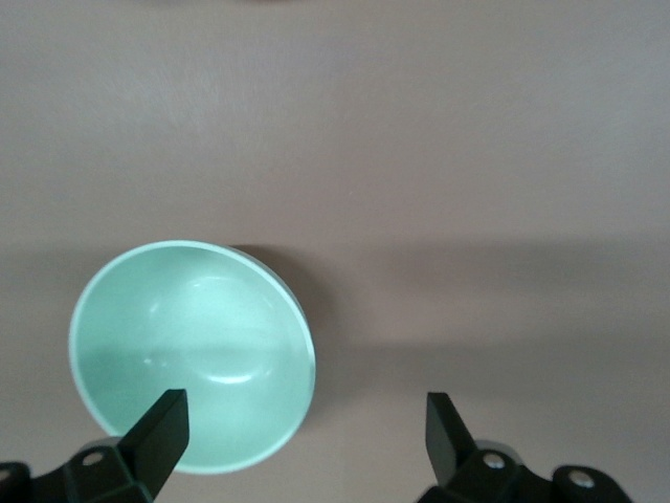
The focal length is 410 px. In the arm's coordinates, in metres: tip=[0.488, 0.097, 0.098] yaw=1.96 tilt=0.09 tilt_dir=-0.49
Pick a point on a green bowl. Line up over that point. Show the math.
Green bowl: pixel (190, 314)
Spot straight below the gripper: (330, 318)
Offset right in the image ≈ -0.092 m
Offset up in the image ≈ 0.002 m
Image right, in the arm's axes = (cos(yaw), sin(yaw)) = (cos(1.96), sin(1.96)) = (-0.379, 0.925)
Image up, in the arm's axes = (-sin(yaw), cos(yaw)) = (-0.925, -0.379)
Move = offset right × image right + offset up × image up = -0.092 × (-0.379, 0.925) + 0.002 × (-0.925, -0.379) = (0.033, -0.086) m
Target = tip + move = (0.488, 0.097) + (0.033, -0.086) = (0.521, 0.011) m
Distance to move = √(0.033² + (-0.086)²) = 0.092 m
Lined up before moving (within 0.02 m)? 0.092 ≥ 0.02, so no
